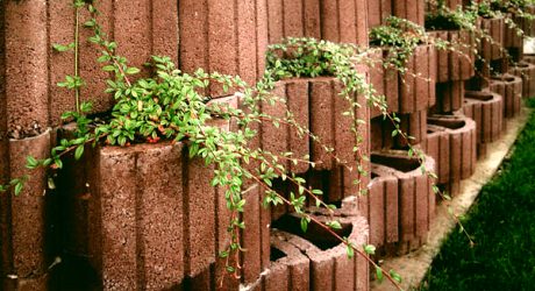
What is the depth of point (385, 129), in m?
3.833
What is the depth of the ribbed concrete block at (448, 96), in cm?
482.0
